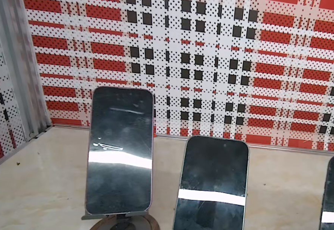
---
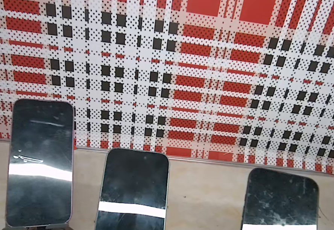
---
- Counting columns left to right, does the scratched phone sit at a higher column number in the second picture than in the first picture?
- No
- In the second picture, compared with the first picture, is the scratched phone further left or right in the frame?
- Left
